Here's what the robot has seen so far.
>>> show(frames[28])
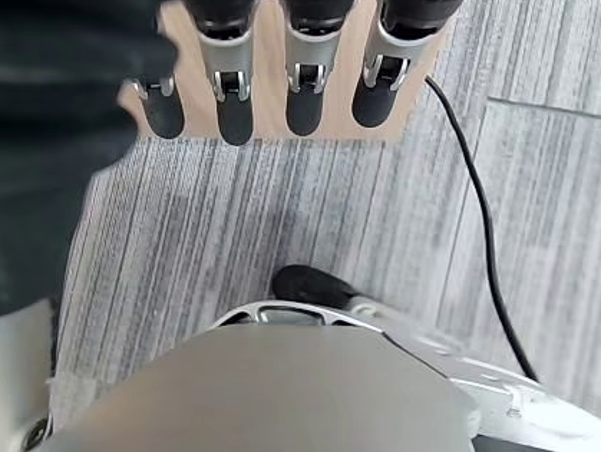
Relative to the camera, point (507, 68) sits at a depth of 586 mm.
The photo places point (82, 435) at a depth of 98 mm.
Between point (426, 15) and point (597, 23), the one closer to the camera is point (426, 15).
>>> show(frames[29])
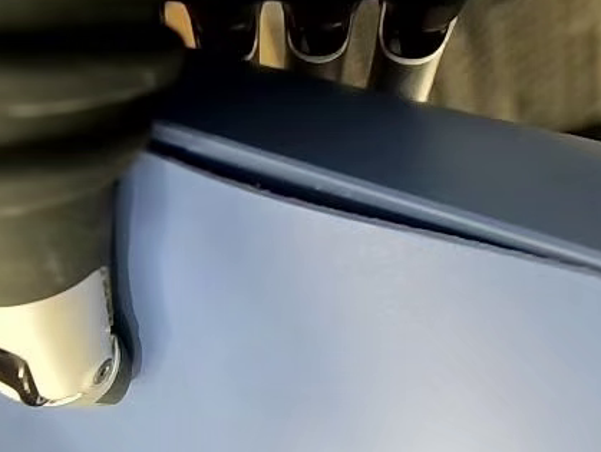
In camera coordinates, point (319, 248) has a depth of 73 mm.
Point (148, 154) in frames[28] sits 560 mm from the camera.
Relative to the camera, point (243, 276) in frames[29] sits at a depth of 79 mm.
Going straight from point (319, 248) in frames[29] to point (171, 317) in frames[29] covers 33 mm.
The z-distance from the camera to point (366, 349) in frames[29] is 83 mm.
